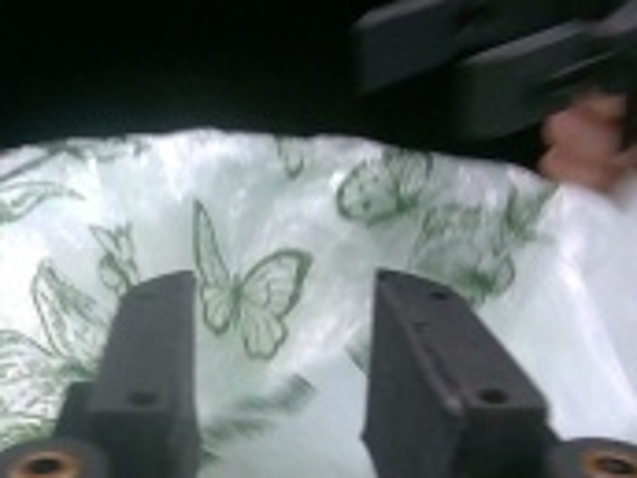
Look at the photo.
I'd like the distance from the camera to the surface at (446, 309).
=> 11.6 centimetres
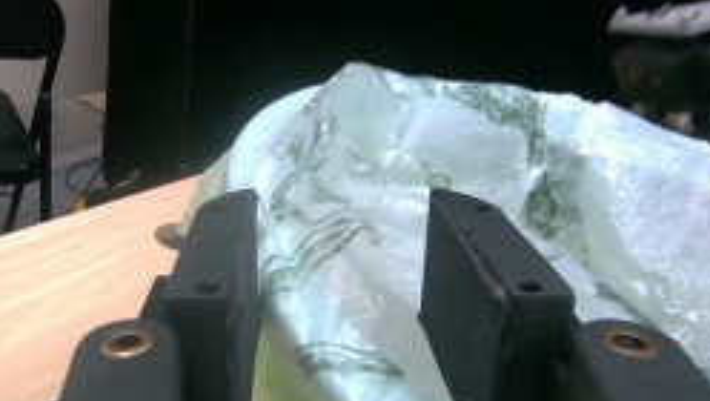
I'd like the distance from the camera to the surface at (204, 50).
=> 171.2 centimetres
